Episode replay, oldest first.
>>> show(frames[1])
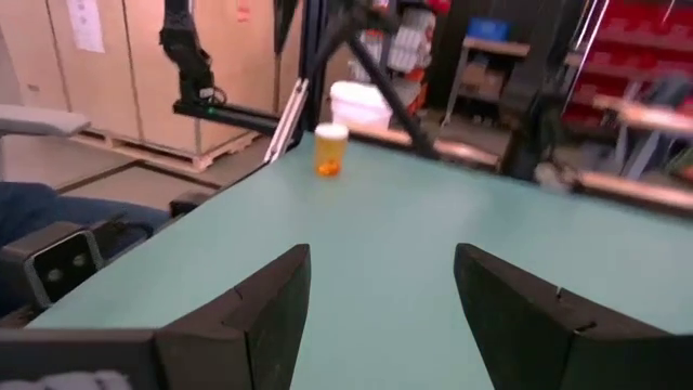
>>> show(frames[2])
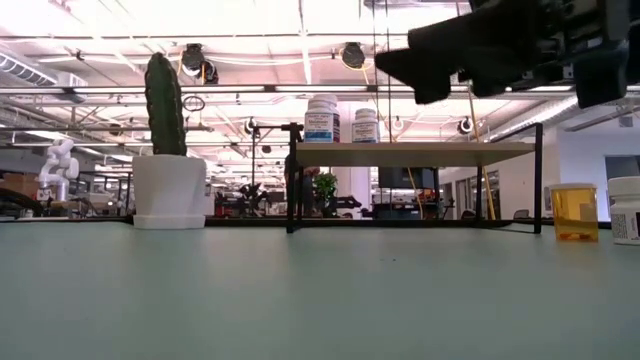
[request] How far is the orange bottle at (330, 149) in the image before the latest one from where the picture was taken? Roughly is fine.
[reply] 48 cm
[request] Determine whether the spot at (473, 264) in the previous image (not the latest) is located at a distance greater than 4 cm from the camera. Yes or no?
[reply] Yes
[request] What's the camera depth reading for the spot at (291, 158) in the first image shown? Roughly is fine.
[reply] 53 cm
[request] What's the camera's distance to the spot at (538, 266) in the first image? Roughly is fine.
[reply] 36 cm
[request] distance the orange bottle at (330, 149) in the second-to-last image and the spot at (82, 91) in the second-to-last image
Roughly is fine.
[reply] 244 cm
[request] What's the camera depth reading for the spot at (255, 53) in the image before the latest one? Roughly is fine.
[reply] 241 cm
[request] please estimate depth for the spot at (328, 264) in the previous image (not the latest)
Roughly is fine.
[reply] 33 cm
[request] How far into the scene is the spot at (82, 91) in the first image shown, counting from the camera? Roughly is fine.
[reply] 218 cm
